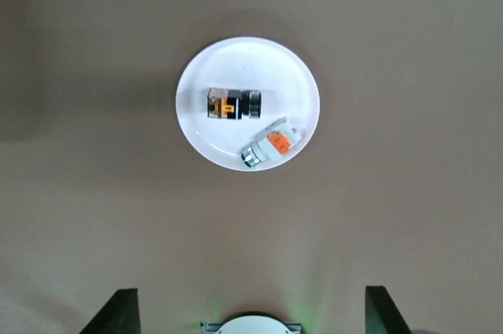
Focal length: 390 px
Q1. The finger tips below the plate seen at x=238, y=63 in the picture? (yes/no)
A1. Yes.

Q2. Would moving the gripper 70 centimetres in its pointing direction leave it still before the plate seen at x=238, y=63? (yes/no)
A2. no

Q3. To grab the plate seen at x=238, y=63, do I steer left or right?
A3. Left, I think.

